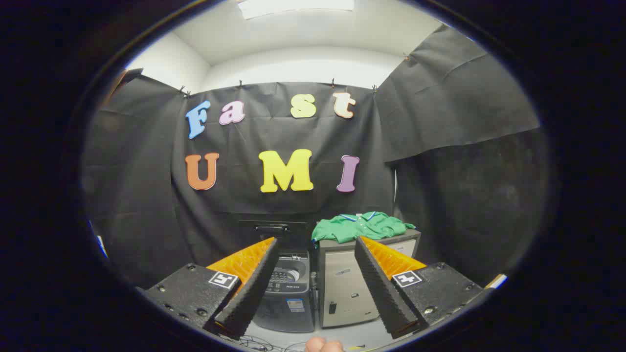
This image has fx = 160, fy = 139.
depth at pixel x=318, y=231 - 626 millimetres
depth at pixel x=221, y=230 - 992 millimetres
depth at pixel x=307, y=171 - 1072 millimetres
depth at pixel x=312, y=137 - 1083 millimetres
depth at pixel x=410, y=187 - 927 millimetres
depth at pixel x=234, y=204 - 1011 millimetres
